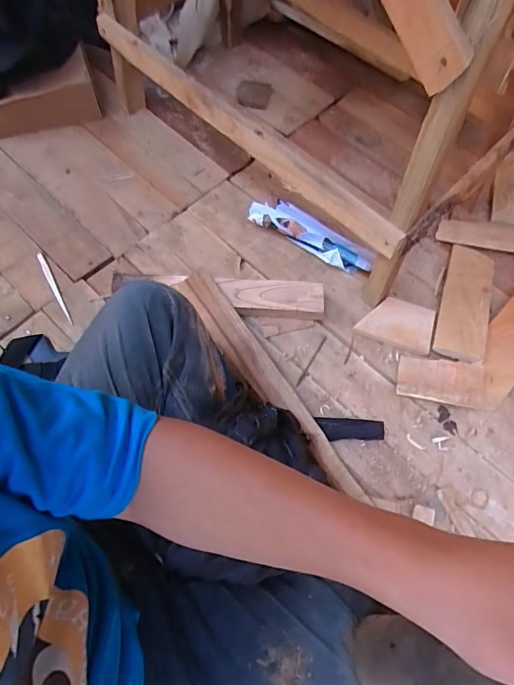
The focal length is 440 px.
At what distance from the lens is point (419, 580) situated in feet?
0.694

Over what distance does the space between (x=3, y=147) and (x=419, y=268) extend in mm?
943

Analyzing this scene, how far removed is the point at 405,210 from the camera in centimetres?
63.4

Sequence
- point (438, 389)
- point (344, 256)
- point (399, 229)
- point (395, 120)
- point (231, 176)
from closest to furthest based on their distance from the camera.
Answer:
point (399, 229), point (438, 389), point (344, 256), point (231, 176), point (395, 120)

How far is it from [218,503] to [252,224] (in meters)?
0.687

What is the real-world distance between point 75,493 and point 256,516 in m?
0.119

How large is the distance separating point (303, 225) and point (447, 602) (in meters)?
0.730

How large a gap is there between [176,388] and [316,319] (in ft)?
1.145

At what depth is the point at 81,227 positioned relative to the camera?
2.849 ft

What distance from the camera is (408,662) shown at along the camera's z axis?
32.7cm

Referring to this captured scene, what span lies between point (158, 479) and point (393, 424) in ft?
1.694

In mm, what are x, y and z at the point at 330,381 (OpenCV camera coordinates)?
(129, 68, 768)

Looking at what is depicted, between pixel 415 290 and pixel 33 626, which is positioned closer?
pixel 33 626

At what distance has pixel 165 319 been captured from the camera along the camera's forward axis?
53.9 centimetres

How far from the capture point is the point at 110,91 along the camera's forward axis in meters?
1.068

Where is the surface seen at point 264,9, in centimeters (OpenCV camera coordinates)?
(1.8, -76.0, 100.1)

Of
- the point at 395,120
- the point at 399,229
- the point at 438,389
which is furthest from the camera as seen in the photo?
the point at 395,120

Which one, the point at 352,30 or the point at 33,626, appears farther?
the point at 352,30

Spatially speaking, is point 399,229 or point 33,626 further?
point 399,229

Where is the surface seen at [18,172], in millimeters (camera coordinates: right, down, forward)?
(-499, -355, 917)

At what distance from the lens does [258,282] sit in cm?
79.7

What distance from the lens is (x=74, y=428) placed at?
287 mm

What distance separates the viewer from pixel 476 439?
2.372 feet
